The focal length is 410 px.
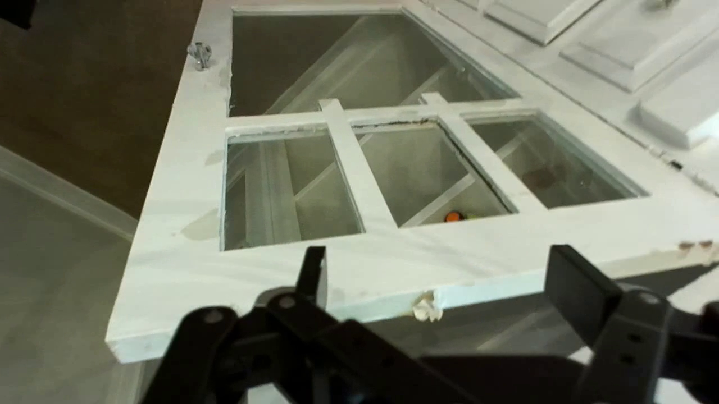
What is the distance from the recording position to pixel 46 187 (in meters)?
1.11

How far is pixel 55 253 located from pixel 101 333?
23.6cm

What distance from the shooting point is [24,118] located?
1.04 metres

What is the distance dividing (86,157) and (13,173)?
6.46 inches

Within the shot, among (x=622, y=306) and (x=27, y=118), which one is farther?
(x=27, y=118)

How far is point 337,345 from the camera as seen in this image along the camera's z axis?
0.09 m

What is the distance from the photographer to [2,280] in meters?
0.89

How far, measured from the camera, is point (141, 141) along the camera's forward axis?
1141mm

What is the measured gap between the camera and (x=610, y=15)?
0.56 meters

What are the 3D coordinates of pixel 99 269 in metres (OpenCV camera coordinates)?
(-0.695, 0.173, 1.093)

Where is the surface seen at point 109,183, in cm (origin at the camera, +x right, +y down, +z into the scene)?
(-73.2, -6.0, 119.6)

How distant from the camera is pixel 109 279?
1.10 meters

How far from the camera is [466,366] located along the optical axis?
3.64 inches

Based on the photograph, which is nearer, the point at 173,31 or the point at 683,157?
the point at 683,157

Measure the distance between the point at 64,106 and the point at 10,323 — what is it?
0.53 m

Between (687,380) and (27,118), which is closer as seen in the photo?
(687,380)

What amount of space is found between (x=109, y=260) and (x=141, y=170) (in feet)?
0.87
